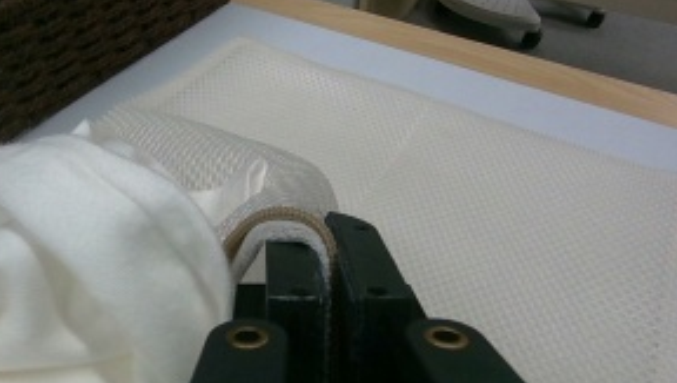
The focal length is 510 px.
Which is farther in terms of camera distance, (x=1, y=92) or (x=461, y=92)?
(x=461, y=92)

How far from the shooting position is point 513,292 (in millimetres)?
223

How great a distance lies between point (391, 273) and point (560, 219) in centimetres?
20.1

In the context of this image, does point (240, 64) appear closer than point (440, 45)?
Yes

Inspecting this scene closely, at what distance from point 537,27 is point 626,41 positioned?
0.320 metres

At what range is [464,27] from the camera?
5.662 feet

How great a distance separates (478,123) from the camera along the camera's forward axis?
31.4cm

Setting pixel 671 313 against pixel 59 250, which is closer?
pixel 59 250

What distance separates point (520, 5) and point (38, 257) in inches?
70.74

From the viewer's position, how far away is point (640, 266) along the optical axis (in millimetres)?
243

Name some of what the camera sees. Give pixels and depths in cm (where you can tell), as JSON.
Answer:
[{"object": "mesh mat", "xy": [532, 224]}, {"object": "cloth", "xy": [15, 283], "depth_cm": 10.0}]

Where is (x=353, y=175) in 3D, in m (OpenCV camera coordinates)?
(0.007, -0.008, 0.269)

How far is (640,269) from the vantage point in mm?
242

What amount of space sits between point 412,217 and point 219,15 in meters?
0.252

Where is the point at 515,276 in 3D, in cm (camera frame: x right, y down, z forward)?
(7.6, 3.7, 23.0)

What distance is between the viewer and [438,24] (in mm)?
1723

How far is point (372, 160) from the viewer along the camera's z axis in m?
0.279

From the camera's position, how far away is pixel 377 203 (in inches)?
10.04
